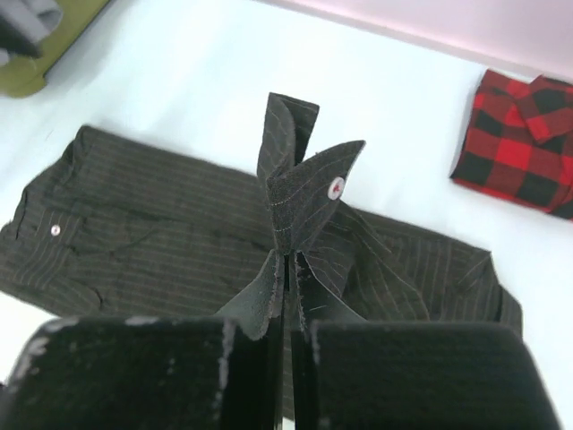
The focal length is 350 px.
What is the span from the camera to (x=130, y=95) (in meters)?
0.584

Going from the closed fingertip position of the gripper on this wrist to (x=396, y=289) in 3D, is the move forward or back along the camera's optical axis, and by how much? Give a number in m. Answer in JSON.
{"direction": "forward", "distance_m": 0.267}

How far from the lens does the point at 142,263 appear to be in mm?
463

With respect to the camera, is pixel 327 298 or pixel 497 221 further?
pixel 497 221

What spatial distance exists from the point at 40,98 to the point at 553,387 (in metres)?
0.840

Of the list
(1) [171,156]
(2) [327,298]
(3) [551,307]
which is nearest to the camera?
(2) [327,298]

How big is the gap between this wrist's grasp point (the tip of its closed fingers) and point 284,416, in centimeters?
31.8

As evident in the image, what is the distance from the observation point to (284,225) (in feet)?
0.432

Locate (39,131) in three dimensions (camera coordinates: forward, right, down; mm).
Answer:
(568, -400, -130)

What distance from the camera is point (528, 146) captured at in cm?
46.0

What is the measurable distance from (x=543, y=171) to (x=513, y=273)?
0.136 m

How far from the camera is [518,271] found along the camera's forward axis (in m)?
0.436

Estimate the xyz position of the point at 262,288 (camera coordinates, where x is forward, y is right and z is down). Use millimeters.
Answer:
(101, -7, 22)

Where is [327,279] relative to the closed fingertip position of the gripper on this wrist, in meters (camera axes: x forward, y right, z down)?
(0.278, 0.050, 0.064)

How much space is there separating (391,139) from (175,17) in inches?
17.99

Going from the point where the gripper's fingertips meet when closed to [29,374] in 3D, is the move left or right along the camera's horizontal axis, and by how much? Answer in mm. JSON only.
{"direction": "left", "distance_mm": 23}

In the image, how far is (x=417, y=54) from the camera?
57.9 centimetres

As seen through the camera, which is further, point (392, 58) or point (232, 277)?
point (392, 58)

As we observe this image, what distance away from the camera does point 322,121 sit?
1.771 feet

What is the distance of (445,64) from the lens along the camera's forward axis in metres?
0.567

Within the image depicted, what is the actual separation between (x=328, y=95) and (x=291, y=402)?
0.437m

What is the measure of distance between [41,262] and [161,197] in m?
0.180

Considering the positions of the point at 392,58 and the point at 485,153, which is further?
the point at 392,58

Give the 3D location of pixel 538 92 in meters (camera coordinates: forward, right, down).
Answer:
(0.488, 0.354, -0.167)

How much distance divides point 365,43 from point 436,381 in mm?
649

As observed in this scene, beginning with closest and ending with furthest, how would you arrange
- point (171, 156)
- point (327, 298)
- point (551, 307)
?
point (327, 298) < point (551, 307) < point (171, 156)

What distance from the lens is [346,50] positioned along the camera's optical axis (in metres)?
0.592
